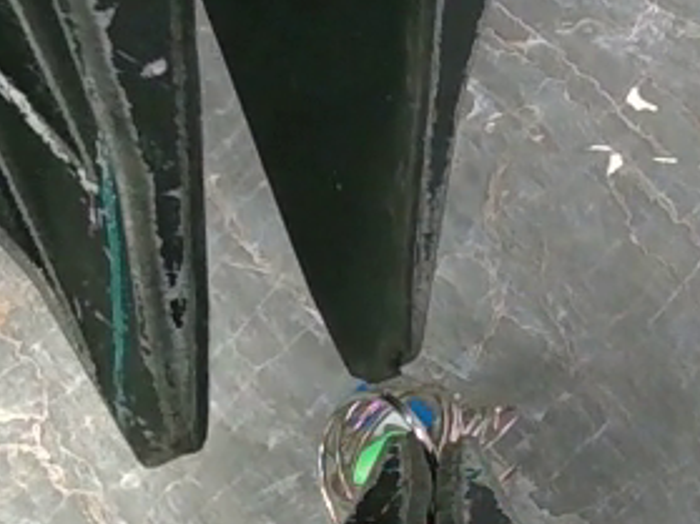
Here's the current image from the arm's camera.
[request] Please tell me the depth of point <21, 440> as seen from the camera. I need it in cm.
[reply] 31.6 cm
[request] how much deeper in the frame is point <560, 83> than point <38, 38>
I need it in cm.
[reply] 23.3 cm
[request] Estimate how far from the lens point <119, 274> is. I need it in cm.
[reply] 13.1 cm
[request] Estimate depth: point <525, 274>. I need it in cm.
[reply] 33.8 cm
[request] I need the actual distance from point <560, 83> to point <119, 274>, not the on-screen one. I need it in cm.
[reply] 25.8 cm
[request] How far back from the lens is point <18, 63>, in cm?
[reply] 13.4 cm
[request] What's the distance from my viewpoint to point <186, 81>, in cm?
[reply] 11.8 cm
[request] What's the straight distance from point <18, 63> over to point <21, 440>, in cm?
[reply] 20.4 cm
